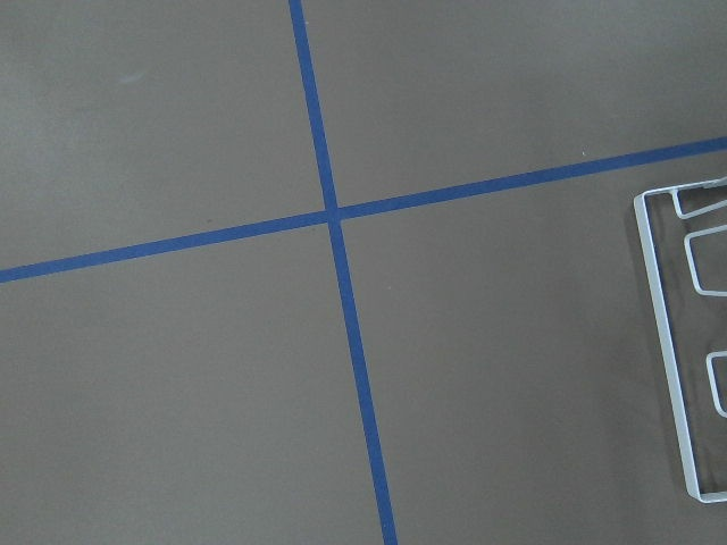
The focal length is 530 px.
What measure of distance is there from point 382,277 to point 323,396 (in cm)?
10.3

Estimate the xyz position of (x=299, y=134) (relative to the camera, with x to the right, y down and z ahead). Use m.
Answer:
(-0.052, -0.114, 0.427)

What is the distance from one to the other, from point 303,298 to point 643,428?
273 mm

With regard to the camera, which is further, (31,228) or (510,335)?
(31,228)

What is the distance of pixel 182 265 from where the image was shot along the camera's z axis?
42.2cm

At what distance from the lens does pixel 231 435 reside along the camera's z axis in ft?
1.34

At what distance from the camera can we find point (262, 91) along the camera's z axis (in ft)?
1.42

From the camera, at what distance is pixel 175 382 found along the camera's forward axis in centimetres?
41.4

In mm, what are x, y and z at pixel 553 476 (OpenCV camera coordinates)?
(141, 150, 391)

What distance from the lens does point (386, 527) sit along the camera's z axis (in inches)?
15.55

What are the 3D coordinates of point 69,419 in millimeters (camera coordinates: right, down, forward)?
(-232, 114, 415)

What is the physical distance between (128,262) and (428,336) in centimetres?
24.7

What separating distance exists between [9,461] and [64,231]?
0.19 m

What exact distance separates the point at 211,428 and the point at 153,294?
0.379 ft

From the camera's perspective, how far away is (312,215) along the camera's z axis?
42.0 centimetres

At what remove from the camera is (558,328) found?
1.318 ft

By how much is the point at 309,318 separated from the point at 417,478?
0.15 m

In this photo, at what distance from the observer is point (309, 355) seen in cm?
41.0

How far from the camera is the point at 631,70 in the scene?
41.8 cm

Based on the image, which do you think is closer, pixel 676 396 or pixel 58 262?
pixel 676 396
